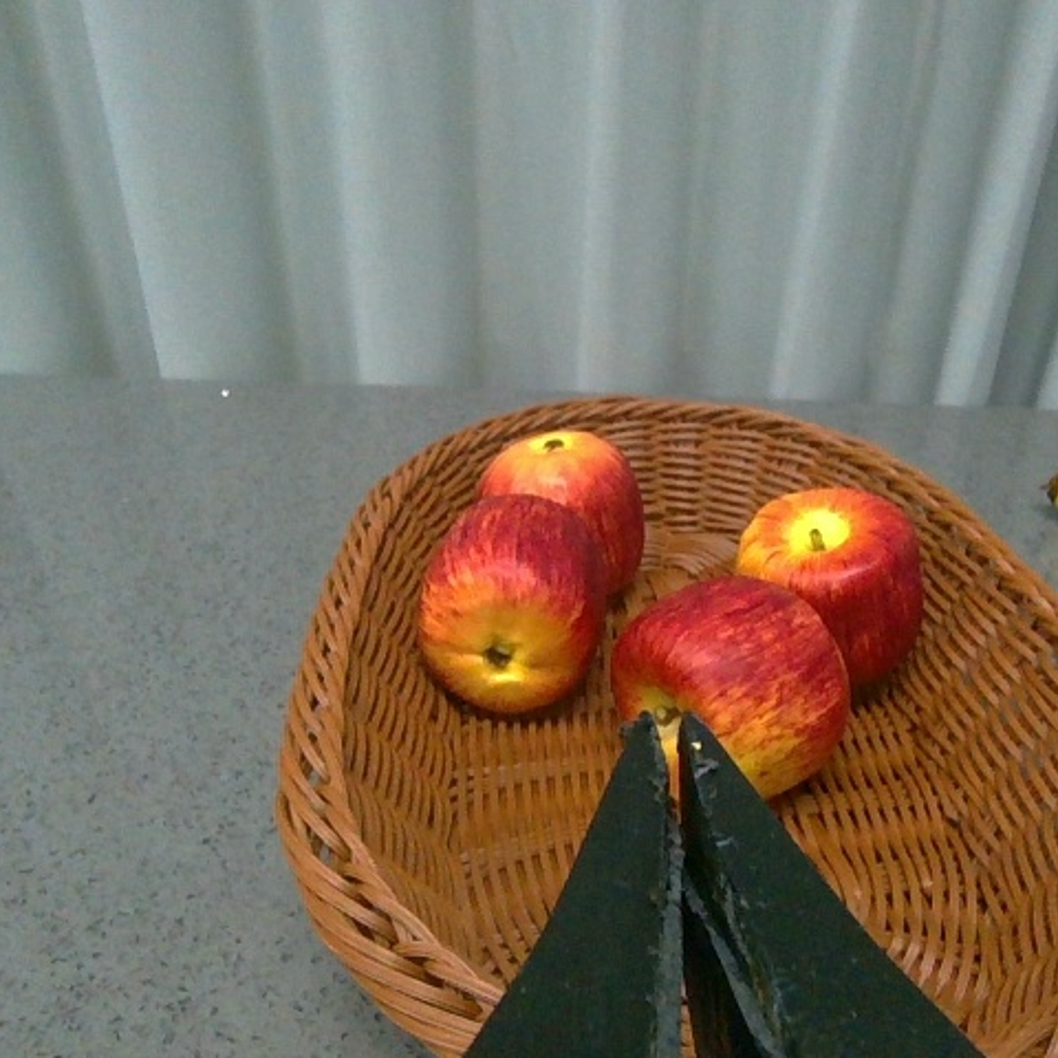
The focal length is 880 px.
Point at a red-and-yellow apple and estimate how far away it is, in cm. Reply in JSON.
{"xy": [514, 578], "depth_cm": 28.0}
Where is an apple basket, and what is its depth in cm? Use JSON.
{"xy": [1008, 816], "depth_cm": 25.6}
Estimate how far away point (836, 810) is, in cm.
27.7
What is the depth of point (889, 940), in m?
0.234
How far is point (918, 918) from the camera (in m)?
0.240
